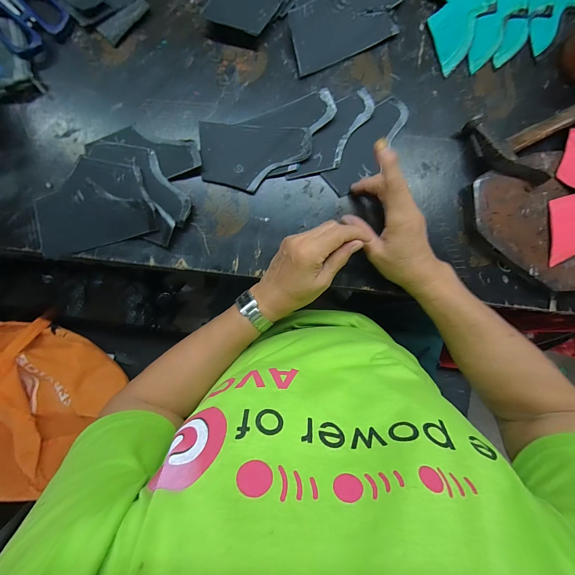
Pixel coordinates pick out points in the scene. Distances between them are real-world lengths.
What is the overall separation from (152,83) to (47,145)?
15.2 centimetres

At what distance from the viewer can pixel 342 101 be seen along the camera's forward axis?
0.346m

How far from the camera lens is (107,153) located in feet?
1.081

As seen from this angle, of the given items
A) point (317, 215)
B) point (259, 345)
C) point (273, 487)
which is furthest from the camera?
point (317, 215)

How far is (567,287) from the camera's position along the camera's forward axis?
344 millimetres

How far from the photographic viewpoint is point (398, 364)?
0.273 metres

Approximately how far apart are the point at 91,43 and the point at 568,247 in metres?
0.646

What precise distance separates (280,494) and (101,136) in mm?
426

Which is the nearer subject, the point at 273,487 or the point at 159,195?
the point at 273,487

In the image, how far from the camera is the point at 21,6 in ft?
1.058

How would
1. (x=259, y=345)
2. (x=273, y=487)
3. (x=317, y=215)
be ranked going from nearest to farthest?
(x=273, y=487)
(x=259, y=345)
(x=317, y=215)

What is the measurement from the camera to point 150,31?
342mm

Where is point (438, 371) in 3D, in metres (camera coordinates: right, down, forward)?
(0.262, 0.146, 0.472)

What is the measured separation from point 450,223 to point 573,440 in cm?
25.1

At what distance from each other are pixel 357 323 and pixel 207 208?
252 mm

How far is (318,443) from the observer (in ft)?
0.642

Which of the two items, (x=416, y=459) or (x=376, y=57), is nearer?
(x=416, y=459)

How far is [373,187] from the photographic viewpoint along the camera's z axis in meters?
0.316

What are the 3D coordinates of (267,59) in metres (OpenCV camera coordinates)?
(-0.026, -0.295, 0.351)

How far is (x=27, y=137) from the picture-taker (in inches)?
13.24

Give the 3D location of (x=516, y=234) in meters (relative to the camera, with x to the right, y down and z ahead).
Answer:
(0.288, -0.067, 0.340)

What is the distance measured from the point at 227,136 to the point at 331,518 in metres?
0.386
